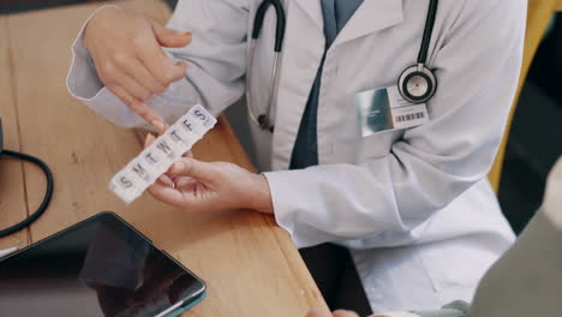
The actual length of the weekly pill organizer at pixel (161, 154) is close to 13 centimetres.
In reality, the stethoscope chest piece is 5 centimetres wide.
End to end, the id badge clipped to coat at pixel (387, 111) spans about 9 centimetres.
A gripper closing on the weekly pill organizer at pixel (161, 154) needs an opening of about 3 centimetres.
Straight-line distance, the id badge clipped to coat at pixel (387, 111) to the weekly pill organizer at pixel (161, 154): 30 centimetres.
